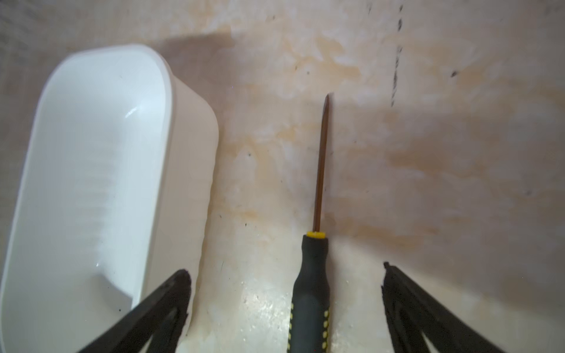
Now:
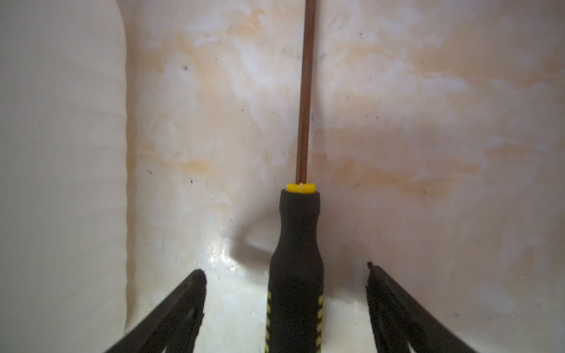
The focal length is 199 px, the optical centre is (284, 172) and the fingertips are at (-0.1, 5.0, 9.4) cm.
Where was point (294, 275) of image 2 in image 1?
[309, 296]
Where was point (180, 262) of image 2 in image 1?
[232, 281]
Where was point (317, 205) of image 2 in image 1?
[326, 247]
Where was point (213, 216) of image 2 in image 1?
[257, 249]
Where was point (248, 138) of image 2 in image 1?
[283, 199]
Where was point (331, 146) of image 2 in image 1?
[337, 208]
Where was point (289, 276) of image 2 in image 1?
[305, 296]
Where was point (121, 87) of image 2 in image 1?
[212, 165]
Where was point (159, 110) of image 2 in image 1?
[231, 178]
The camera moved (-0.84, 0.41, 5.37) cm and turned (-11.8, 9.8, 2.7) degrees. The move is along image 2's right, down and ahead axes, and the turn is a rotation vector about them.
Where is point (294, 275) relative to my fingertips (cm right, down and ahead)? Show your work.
In image 1: (309, 296)
Lens distortion: small, but non-square pixels can throw off triangulation
Estimated depth ≈ 8.3 cm
Right of the camera ≈ 0.4 cm
Down from the camera ≈ 4.0 cm
Offset = (right, down, depth) − fingertips = (0.4, 4.0, 8.3) − (-0.1, 5.0, 9.4) = (0.5, -1.0, -1.1) cm
Between the fingers? maybe
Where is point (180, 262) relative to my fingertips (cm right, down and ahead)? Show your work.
In image 1: (232, 281)
Lens distortion: small
With the camera's turn undone = (232, 281) rotated by (11.8, -9.8, -2.7) degrees = (204, 240)
Disparity in x = 204 − 180 = 24 px
Pixels from centre = 204 − 284 = -80 px
Depth = (focal length × move right − pixels from centre × move ahead) ÷ disparity = (199 × (-0.84) − (-80) × 5.37) ÷ 24 = (-167.16 − (-429.6)) ÷ 24 = 262.44 ÷ 24 = 10.9 cm
Right of the camera ≈ -5.7 cm
Down from the camera ≈ 4.7 cm
Offset = (right, down, depth) − fingertips = (-5.7, 4.7, 10.9) − (-0.1, 5.0, 9.4) = (-5.6, -0.3, 1.5) cm
Between the fingers? no
